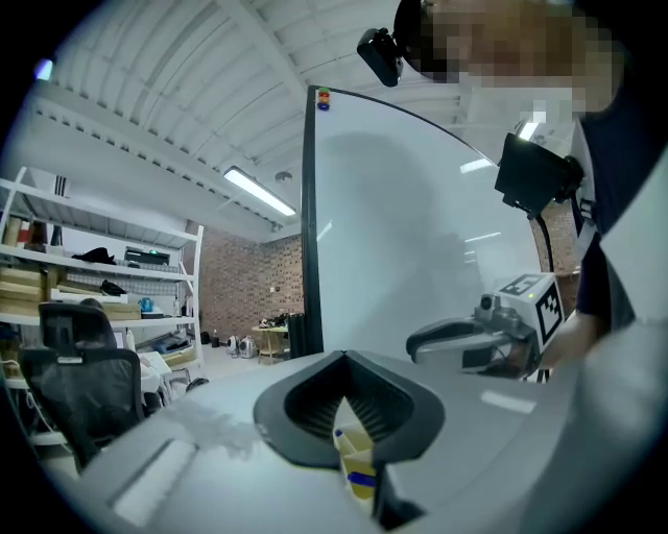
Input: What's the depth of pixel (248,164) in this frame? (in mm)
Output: Looks like 1609 mm.
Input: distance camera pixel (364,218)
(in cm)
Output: 23.3 cm from the camera.
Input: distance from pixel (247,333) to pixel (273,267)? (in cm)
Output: Estimated: 175.1 cm.
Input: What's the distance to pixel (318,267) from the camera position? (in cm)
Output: The camera is 19.9 cm from pixel (318,267).
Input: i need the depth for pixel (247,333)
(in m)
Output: I'd estimate 3.294 m.
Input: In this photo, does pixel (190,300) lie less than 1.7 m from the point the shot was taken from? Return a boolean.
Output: False
